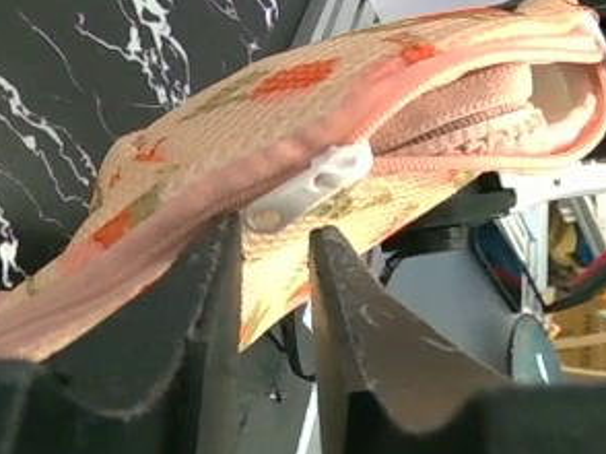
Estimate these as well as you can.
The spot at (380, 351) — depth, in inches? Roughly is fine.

3 in

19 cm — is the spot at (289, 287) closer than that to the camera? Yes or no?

No

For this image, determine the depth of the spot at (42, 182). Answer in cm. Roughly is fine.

39 cm

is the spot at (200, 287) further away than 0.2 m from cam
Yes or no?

No

